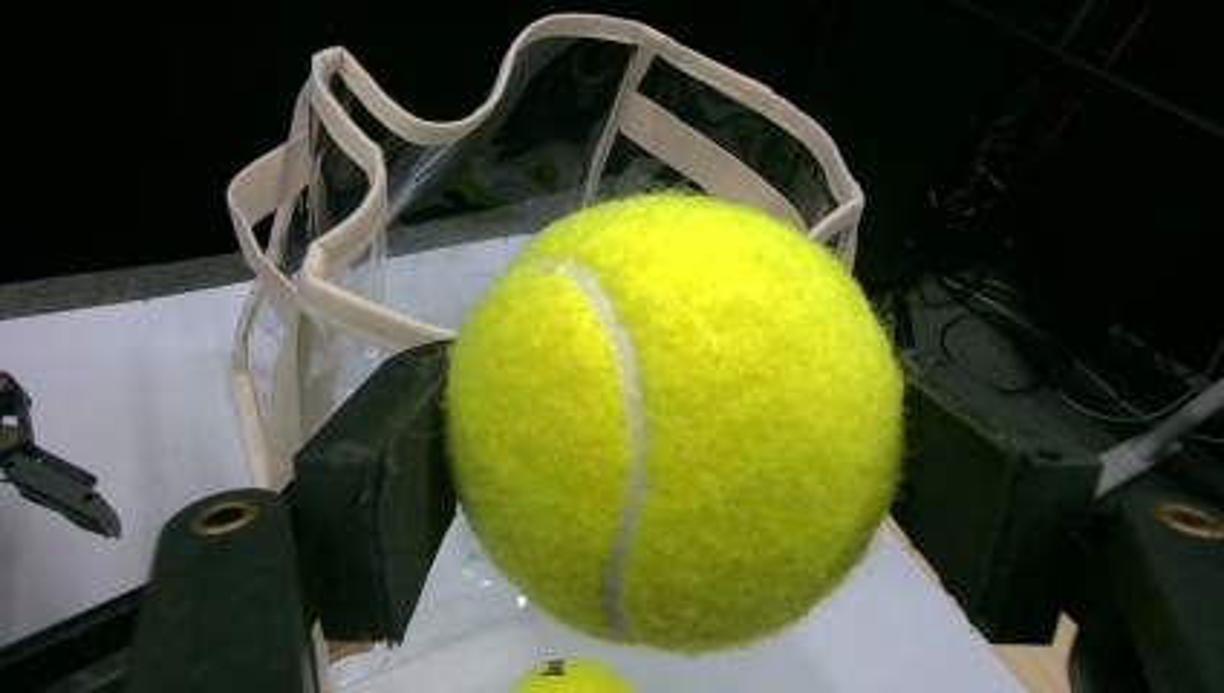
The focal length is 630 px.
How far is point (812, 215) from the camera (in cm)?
30.3
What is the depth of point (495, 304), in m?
0.07
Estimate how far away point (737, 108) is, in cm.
32.8
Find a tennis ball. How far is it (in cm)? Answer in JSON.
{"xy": [674, 376], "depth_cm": 5.6}
